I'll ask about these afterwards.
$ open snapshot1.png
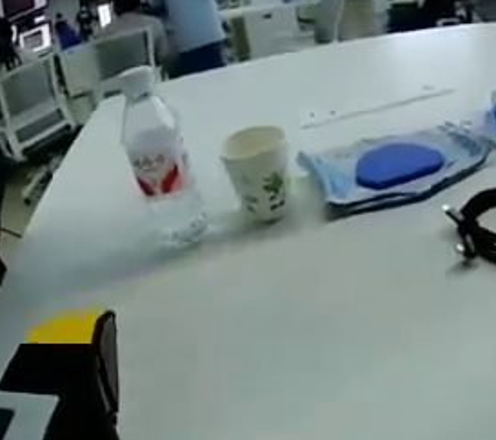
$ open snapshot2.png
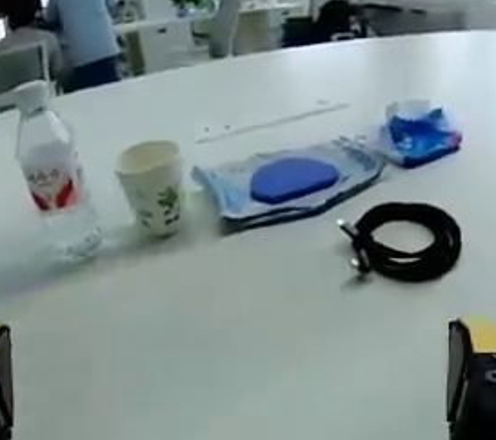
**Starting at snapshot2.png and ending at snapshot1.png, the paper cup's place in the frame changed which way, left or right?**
right

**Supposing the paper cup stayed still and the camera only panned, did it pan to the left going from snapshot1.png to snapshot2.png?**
no

